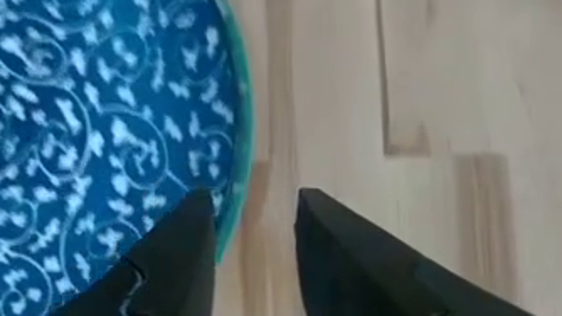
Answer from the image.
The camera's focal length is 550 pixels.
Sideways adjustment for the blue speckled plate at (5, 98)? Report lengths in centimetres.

9.8 centimetres left

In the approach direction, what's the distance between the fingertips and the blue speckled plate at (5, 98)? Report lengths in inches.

about 4.5 inches

